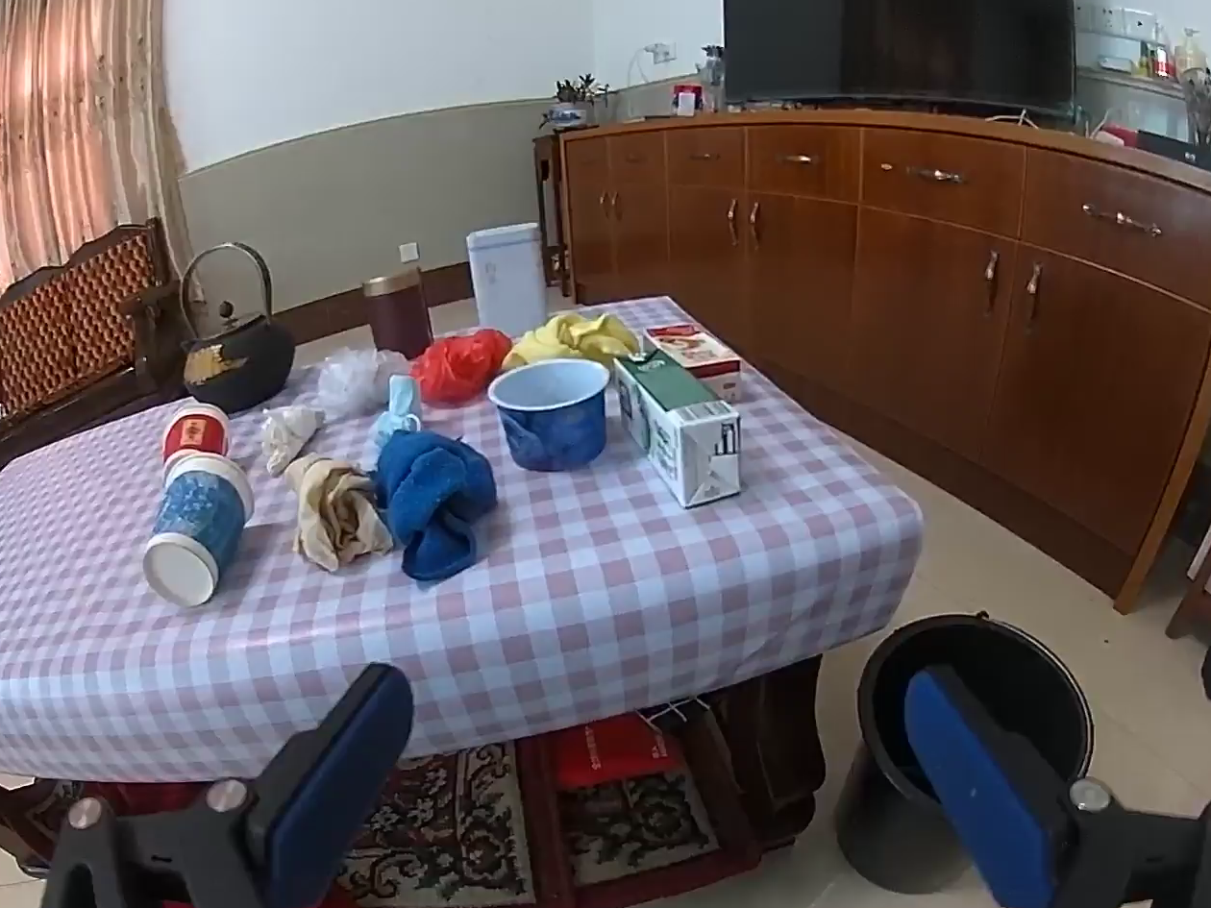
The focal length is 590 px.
<question>A pointer held at the blue paper cup at (555, 433) should indicate the black kettle. Which way in the image does it aim horizontally, right or left?
1: right
2: left</question>
<answer>2</answer>
<question>Switching sharp focus from the blue paper cup at (555, 433) to the maroon canister, should the focus distance move nearer or farther?
1: nearer
2: farther</question>
<answer>2</answer>
<question>Turn this photo 90° to the right: does the black kettle end up above or below the blue paper cup at (555, 433)?
1: below
2: above</question>
<answer>2</answer>
<question>Towing the blue paper cup at (555, 433) and the maroon canister away from the lens together, is the maroon canister the trailing one?
1: no
2: yes</question>
<answer>1</answer>
<question>Measuring each object's horizontal distance from the right edge of the image, which is farther, the maroon canister or the red cup at (197, 429)?
1: the maroon canister
2: the red cup</question>
<answer>2</answer>
<question>If the red cup at (197, 429) drifted to the right in the image, would it gain clearance from the maroon canister?
1: no
2: yes</question>
<answer>1</answer>
